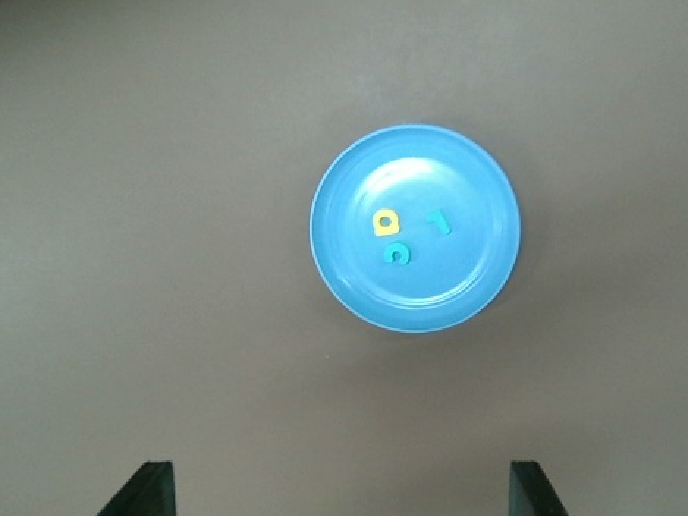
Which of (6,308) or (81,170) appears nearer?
(81,170)

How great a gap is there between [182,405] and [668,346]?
1.665 ft

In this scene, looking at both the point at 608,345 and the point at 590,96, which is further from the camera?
the point at 608,345

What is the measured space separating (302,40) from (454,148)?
0.576 ft

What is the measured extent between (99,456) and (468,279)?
0.463 m

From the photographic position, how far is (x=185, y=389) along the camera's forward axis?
62.6 cm

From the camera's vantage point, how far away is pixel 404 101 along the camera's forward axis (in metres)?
0.533

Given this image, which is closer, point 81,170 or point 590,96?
point 590,96

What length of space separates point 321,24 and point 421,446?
43.5 cm

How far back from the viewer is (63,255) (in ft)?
2.034

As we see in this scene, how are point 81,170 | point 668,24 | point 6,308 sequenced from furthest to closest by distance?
1. point 6,308
2. point 81,170
3. point 668,24

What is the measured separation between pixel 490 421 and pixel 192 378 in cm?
31.9

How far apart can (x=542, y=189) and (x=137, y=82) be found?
40.8 centimetres

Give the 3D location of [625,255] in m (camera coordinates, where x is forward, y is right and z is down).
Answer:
(0.527, 0.270, -0.002)

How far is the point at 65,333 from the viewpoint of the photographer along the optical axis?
0.637 meters

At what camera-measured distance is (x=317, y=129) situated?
55.1 cm

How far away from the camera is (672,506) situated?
56.3 centimetres

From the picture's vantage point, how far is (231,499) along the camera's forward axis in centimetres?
64.3

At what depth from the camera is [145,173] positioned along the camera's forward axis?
1.928 ft

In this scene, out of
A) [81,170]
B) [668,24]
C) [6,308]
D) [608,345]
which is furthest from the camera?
[6,308]

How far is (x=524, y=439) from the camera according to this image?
57.6cm

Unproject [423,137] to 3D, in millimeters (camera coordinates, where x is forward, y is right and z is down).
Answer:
(521, 73, -112)

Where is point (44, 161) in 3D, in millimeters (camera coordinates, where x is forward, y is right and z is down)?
(604, -308, -99)
